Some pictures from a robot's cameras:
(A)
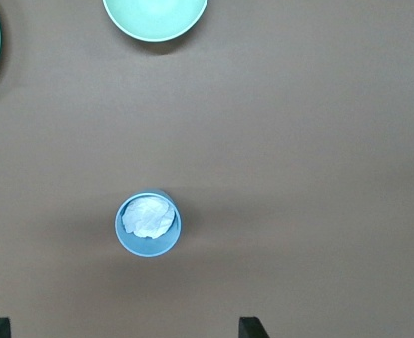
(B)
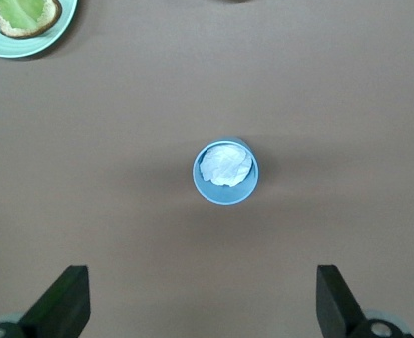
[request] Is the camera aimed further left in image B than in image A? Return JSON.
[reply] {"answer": "yes"}
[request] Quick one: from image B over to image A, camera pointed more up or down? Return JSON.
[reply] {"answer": "up"}
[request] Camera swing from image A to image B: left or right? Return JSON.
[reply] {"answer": "left"}
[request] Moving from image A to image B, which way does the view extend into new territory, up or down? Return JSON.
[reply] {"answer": "down"}
